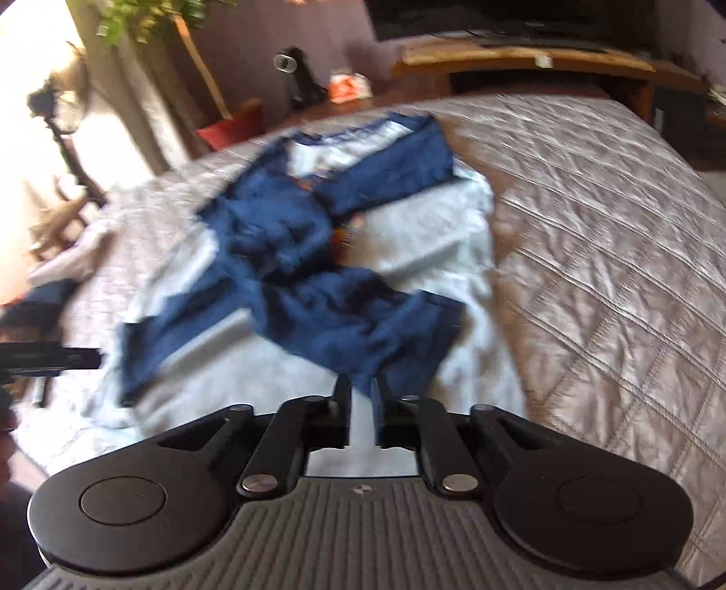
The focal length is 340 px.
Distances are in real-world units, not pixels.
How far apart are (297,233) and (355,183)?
0.094m

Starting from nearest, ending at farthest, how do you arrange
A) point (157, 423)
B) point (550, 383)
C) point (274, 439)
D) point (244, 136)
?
point (274, 439) < point (550, 383) < point (157, 423) < point (244, 136)

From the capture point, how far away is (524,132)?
14.42 inches

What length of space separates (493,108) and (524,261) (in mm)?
339

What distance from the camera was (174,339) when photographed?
0.938 feet

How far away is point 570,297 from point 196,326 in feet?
1.029

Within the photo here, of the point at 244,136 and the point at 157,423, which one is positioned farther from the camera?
the point at 244,136

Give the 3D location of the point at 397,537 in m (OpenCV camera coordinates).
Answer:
(0.006, 0.037, 0.044)

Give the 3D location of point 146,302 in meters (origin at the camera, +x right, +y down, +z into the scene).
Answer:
(-0.268, -0.002, 0.359)

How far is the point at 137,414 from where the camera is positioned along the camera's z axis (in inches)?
9.73

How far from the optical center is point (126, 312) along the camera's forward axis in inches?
14.22

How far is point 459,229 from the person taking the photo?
27.8 centimetres

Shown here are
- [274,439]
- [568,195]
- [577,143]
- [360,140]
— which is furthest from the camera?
[360,140]

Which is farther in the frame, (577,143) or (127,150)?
(127,150)

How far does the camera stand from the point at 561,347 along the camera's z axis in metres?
0.187

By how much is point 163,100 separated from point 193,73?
241mm

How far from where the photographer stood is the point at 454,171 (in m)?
0.324

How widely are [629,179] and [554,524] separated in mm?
386

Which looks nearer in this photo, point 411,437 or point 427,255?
point 411,437

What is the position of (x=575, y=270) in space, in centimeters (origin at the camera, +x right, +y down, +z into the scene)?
(16.2, -2.5, 21.9)

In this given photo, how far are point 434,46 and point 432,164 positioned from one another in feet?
2.772

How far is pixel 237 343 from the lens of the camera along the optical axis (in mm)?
265

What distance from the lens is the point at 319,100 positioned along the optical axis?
107.3 centimetres
